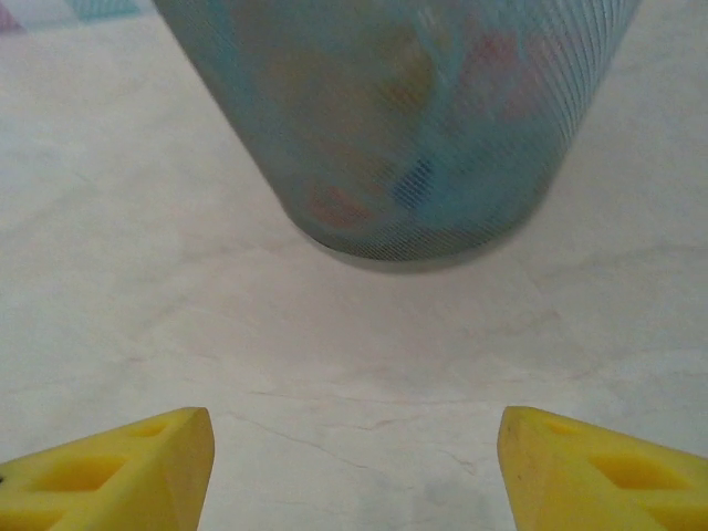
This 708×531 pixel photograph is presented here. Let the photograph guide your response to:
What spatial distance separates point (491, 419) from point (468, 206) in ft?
0.390

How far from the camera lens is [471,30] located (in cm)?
13.6

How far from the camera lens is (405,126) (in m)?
0.172

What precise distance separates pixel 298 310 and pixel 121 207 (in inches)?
7.73

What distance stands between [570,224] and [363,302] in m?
0.148

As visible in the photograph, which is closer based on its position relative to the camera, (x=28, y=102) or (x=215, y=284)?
(x=215, y=284)

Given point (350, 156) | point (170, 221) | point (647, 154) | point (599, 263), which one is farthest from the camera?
point (170, 221)

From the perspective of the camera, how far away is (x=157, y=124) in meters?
0.416

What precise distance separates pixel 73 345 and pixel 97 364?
0.029 meters

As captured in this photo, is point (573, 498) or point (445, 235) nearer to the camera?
point (573, 498)

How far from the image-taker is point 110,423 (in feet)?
0.917

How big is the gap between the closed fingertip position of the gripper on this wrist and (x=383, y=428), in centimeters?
16.7

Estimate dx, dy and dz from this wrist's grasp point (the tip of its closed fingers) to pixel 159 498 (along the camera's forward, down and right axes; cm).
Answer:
(-2.3, 0.3, -3.2)

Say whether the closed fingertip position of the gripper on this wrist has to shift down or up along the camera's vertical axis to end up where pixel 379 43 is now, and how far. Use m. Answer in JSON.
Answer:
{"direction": "up", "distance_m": 0.107}

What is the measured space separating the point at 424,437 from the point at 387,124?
0.557 ft

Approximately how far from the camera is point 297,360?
278mm

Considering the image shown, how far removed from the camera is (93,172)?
15.76 inches

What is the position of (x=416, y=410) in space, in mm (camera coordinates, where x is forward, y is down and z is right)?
(250, 83, 39)

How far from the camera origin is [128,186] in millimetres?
382

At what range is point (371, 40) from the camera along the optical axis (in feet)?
0.452

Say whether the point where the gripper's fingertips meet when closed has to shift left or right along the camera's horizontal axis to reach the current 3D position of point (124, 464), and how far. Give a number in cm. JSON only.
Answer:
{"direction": "left", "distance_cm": 3.7}

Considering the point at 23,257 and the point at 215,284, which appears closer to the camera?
the point at 215,284

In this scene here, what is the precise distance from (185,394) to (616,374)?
0.850 feet

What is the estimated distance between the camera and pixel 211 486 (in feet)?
0.818

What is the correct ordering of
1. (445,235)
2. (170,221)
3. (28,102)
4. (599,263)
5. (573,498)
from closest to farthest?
(573,498) < (445,235) < (599,263) < (170,221) < (28,102)

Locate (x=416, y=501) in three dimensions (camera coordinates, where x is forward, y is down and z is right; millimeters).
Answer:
(228, 124, 36)

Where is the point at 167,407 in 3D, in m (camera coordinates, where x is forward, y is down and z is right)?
(0.277, 0.090, -0.116)
